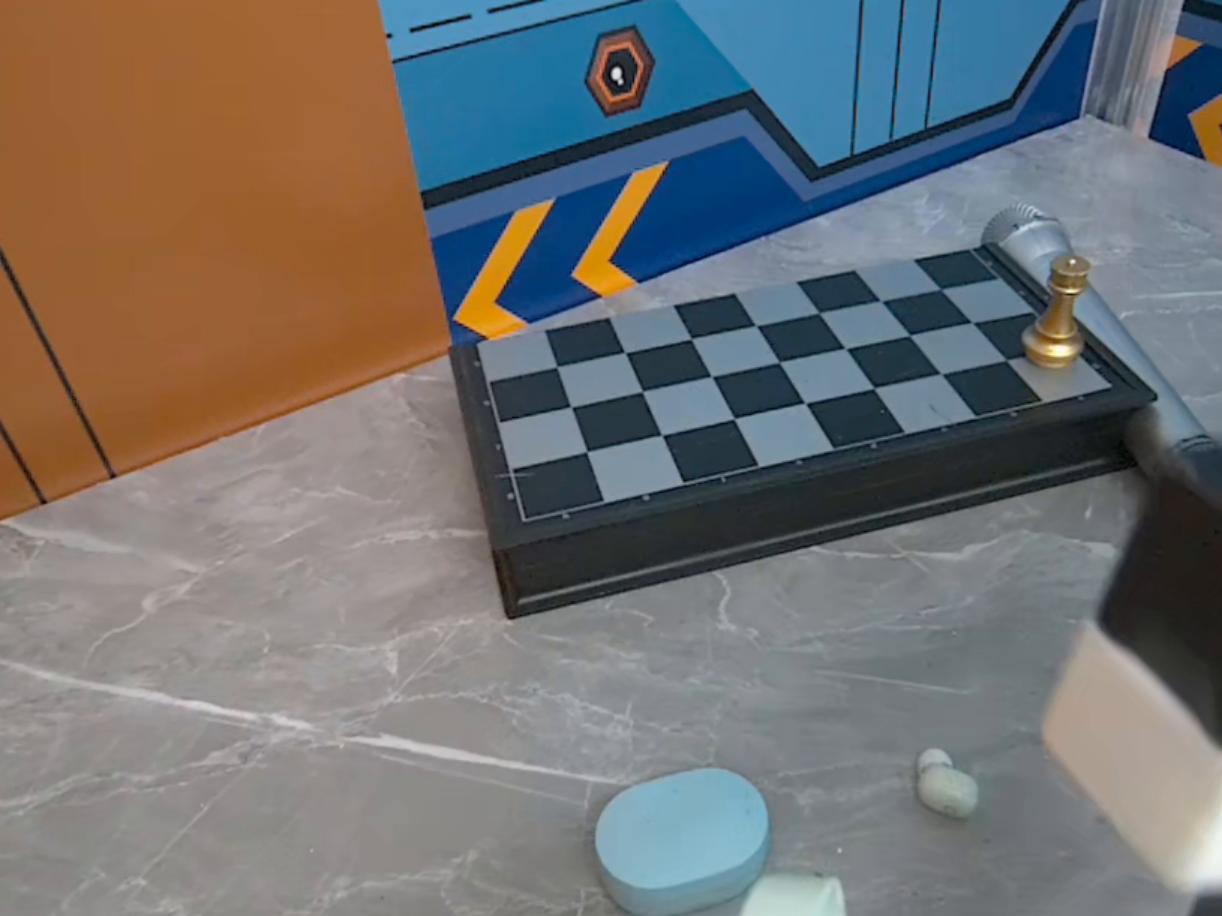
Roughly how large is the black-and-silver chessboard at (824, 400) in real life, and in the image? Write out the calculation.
Actual size ≈ 27.3 cm
Endpoints: (480, 482), (1023, 353)
Size in the image = √((1023 - 480)² + (482 - 353)²) = 558 px
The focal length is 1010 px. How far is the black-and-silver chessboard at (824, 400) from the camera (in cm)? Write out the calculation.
Depth = focal length · actual size / size in the image = 1010 · 27.3 / 558 = 49.4 cm
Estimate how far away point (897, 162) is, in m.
0.76
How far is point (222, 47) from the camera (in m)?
0.47
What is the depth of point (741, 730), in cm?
39.9
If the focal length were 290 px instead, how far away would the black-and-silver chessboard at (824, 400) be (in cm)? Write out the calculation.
Depth = focal length · actual size / size in the image = 290 · 27.3 / 558 = 14.2 cm
